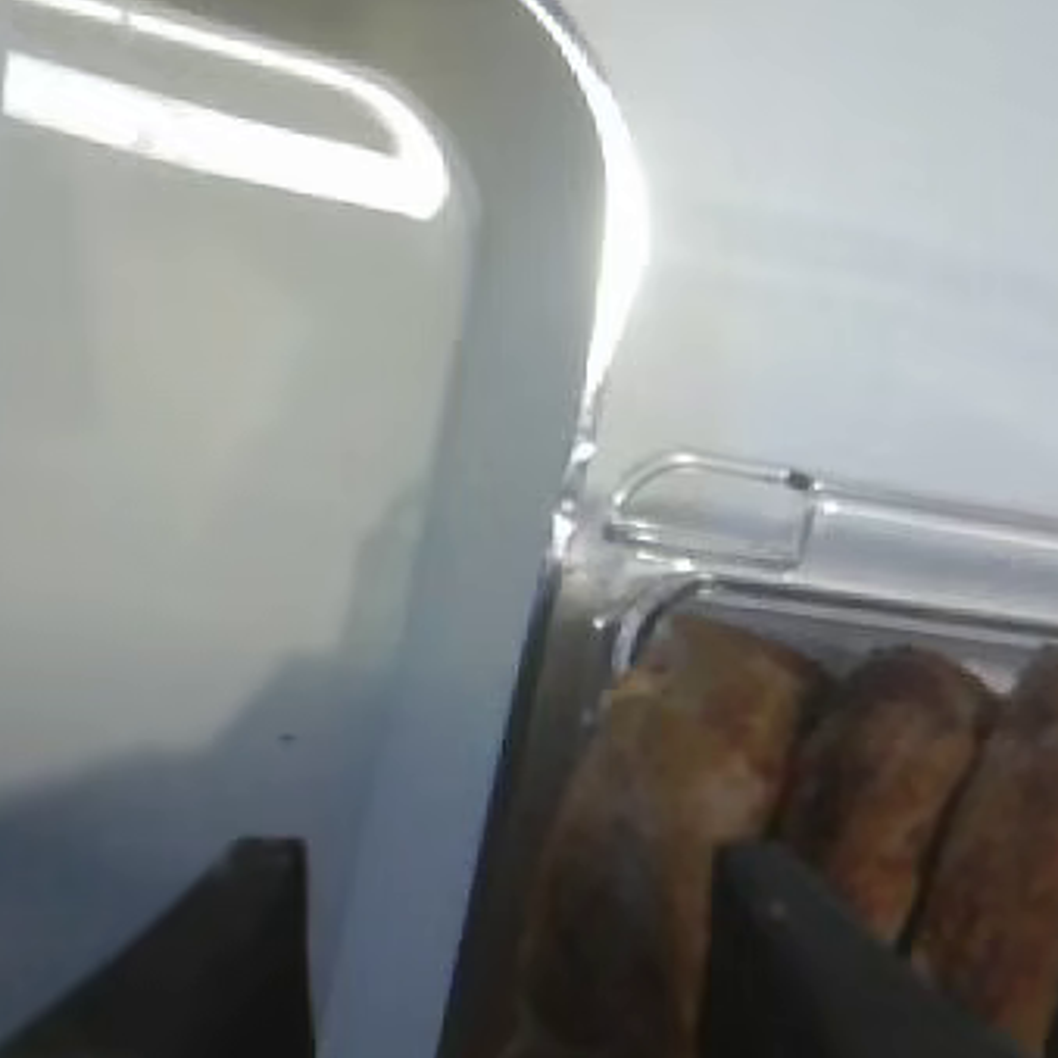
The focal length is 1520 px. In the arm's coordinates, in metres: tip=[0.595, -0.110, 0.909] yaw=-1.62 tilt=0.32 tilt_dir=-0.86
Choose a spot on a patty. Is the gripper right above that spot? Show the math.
Patty: at (613, 972)
Spot straight below the gripper: (498, 930)
Gap right in the picture ≈ 0.009 m
Gap up in the picture ≈ -0.003 m
Picture right, in the arm's axes = (cos(yaw), sin(yaw)) = (cos(-1.62), sin(-1.62)) = (-0.049, -0.999)
Picture up, in the arm's axes = (-sin(yaw), cos(yaw)) = (0.999, -0.049)
Move = gap right × picture right + gap up × picture up = 0.009 × (-0.049, -0.999) + (-0.003) × (0.999, -0.049) = (-0.003, -0.009) m
Target = tip + move = (0.595, -0.110) + (-0.003, -0.009) = (0.592, -0.119) m
Length of the move = √((-0.003)² + (-0.009)²) = 0.009 m
Lined up (within 0.02 m)? 0.009 < 0.02, so yes
